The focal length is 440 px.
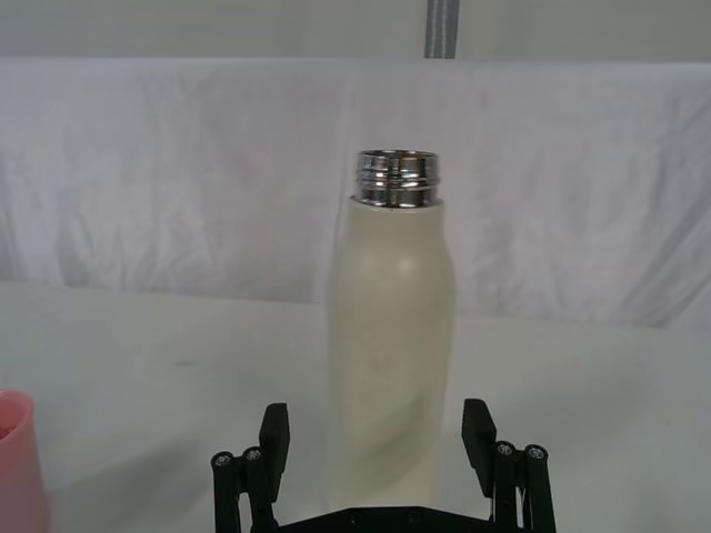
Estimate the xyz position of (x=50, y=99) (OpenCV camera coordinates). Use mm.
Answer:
(-428, -242, 600)

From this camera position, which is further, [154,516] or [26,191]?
[26,191]

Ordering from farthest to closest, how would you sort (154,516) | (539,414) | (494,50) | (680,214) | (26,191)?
(494,50) > (26,191) > (680,214) > (539,414) > (154,516)

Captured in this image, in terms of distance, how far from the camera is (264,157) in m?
0.588

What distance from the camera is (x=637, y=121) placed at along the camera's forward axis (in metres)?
0.521

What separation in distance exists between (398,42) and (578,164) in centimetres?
38.4

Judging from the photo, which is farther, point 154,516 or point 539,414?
point 539,414

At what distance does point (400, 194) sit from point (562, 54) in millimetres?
684

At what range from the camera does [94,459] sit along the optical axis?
32.0 centimetres

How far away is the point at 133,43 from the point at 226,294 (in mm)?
508

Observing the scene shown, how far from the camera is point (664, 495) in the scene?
0.299 m

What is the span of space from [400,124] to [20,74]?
0.524 m

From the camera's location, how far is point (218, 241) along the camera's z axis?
640 millimetres

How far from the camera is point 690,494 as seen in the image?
301mm

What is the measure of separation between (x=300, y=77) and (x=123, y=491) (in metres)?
0.479

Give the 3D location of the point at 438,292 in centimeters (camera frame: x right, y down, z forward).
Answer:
(3.6, 0.9, 19.9)

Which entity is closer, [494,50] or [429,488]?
[429,488]

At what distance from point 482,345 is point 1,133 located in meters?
0.725

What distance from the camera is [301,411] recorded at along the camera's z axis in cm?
37.8

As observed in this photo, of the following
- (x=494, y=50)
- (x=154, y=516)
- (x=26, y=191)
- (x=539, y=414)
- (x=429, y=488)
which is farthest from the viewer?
(x=494, y=50)

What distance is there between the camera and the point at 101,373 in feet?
1.389

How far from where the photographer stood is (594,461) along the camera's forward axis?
12.94 inches

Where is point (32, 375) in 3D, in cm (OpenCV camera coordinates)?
(-31.6, 9.9, 41.9)
